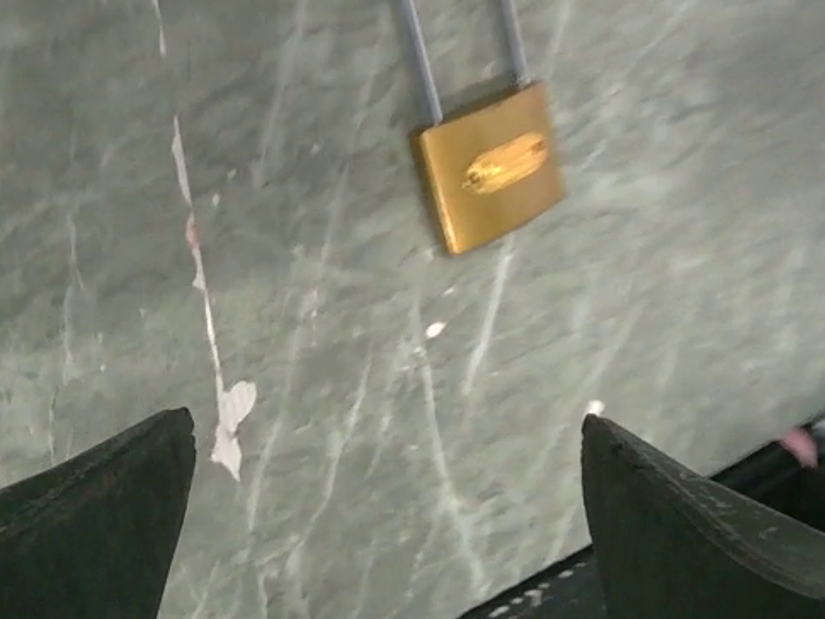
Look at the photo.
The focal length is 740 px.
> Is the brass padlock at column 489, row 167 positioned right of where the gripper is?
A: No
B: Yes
B: Yes
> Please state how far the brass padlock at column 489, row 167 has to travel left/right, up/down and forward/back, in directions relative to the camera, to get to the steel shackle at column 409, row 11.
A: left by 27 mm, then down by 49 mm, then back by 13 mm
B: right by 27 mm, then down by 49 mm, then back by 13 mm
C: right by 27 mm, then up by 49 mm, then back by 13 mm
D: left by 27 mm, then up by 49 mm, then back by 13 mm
D: left by 27 mm, then up by 49 mm, then back by 13 mm
